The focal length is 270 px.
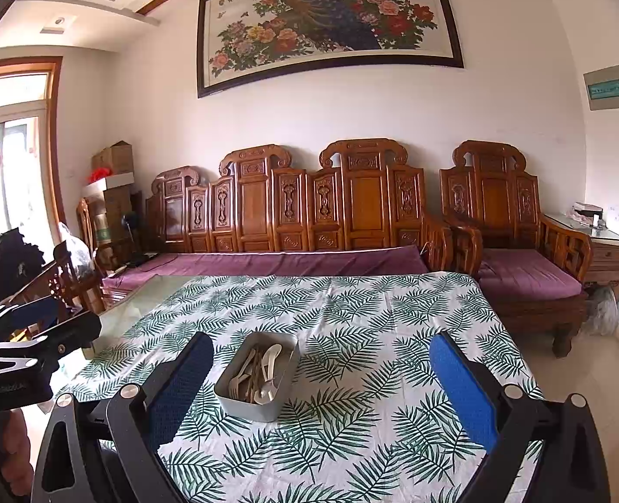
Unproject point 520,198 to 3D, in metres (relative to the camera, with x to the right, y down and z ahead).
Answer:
(1.279, -0.340, 1.243)

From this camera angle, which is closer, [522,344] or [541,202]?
[522,344]

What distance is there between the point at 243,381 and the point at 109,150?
2248mm

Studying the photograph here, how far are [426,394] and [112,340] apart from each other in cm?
87.6

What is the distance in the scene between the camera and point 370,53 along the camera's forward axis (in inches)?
50.32

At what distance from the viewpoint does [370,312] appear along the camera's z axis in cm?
71.0

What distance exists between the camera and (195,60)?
1.541 meters

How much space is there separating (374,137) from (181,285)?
1309 mm

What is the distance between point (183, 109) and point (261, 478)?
7.187 ft

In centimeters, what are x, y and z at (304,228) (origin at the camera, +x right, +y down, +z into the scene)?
(-2.8, -14.2, 161.8)

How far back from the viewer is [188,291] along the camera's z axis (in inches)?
37.47

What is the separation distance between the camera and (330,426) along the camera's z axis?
38.3 cm

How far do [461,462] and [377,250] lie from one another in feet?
4.144

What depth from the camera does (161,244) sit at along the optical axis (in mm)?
1920

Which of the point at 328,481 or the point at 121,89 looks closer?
the point at 328,481

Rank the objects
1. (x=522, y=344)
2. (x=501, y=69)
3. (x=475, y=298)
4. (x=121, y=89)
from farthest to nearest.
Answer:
(x=121, y=89) → (x=501, y=69) → (x=522, y=344) → (x=475, y=298)

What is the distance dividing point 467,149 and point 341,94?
828 mm

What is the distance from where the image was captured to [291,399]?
1.480 ft

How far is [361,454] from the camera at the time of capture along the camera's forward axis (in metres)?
0.320

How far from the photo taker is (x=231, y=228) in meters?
1.746

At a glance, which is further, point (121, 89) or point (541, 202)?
point (121, 89)

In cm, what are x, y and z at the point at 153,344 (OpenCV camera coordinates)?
(-44.7, 25.7, 63.6)

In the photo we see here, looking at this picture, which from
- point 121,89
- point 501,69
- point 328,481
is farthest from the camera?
point 121,89
